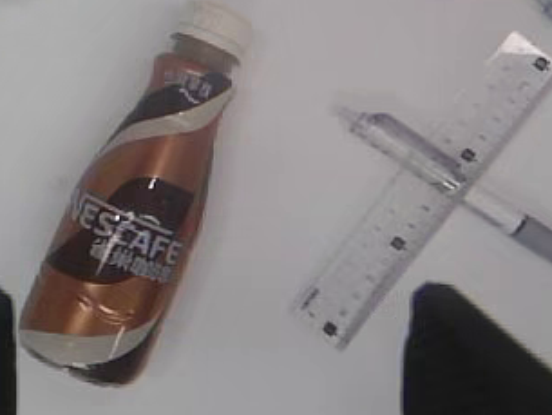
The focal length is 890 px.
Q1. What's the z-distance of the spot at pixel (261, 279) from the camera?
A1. 41.5 cm

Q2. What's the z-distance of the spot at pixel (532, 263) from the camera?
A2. 41.6 cm

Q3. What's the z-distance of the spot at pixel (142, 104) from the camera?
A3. 37.3 cm

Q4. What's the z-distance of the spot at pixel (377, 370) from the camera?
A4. 41.7 cm

